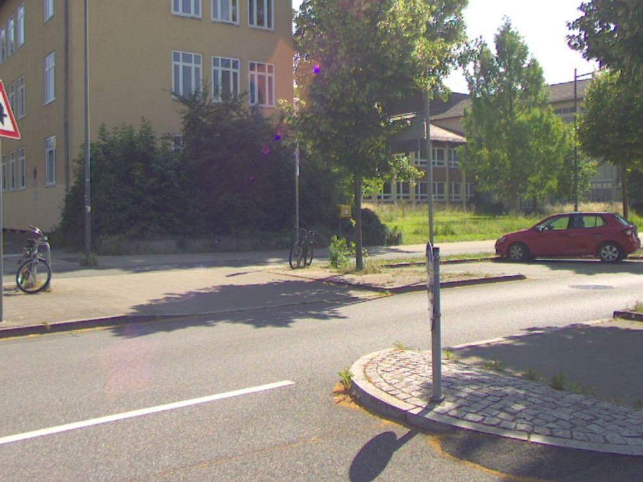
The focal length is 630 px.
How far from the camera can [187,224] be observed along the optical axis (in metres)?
20.3

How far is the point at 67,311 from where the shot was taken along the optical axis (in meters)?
8.43

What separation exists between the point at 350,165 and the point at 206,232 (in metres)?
7.78

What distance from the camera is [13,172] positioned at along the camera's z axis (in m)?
31.4

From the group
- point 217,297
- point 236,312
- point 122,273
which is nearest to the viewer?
point 236,312

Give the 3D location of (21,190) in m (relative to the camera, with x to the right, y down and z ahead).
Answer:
(-15.18, -2.45, 30.20)

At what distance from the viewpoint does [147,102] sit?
25.9 meters

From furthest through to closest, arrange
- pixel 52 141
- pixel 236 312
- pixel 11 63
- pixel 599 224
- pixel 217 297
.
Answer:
pixel 11 63
pixel 52 141
pixel 599 224
pixel 217 297
pixel 236 312

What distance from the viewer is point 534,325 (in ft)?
25.2

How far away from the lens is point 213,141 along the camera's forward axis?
2118 cm

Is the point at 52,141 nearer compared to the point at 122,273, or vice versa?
the point at 122,273

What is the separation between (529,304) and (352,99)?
18.7ft

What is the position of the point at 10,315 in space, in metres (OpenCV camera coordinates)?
(-4.26, 0.99, 8.23)

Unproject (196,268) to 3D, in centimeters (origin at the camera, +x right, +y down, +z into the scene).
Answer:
(-284, 61, 1405)

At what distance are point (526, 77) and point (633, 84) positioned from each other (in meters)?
39.9

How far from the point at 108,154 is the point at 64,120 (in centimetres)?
499

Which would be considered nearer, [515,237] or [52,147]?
[515,237]

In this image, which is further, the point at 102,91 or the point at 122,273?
the point at 102,91

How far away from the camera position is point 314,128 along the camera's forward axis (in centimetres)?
1387

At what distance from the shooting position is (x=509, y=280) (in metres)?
12.9

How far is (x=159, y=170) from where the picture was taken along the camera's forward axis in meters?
20.4

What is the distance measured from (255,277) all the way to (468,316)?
544 centimetres

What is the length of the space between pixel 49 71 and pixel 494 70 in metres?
32.3
